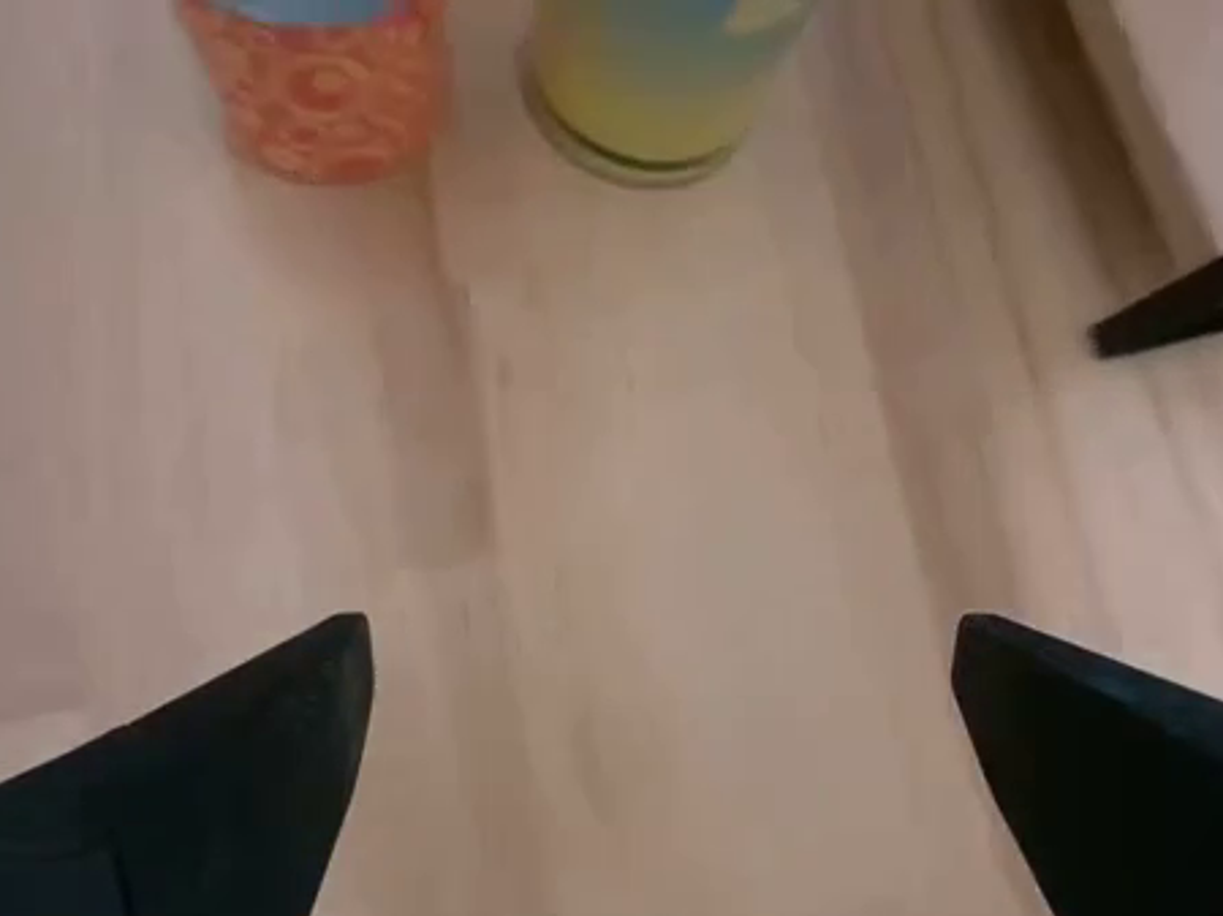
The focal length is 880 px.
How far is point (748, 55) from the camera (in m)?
0.199
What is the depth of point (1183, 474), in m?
0.257
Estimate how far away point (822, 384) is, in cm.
24.1
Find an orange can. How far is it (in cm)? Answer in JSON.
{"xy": [316, 80], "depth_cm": 18.8}
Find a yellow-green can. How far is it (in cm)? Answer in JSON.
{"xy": [669, 82], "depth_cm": 20.5}
